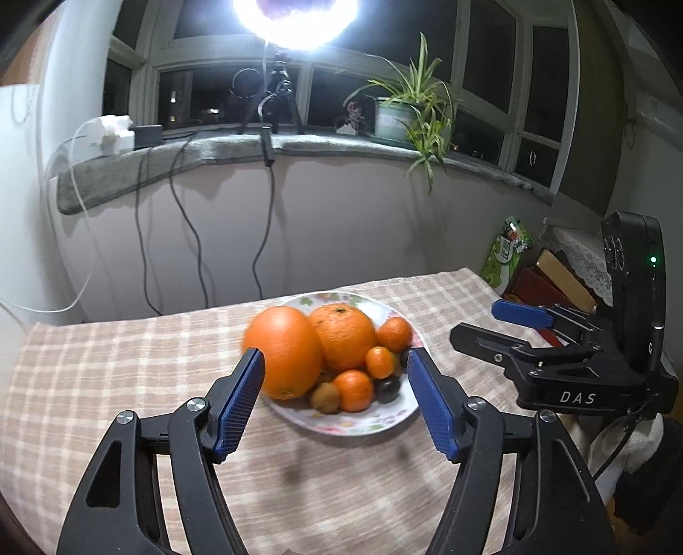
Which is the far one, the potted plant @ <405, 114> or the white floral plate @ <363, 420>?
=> the potted plant
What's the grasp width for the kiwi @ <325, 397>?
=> 25 mm
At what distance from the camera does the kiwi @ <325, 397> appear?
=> 195 mm
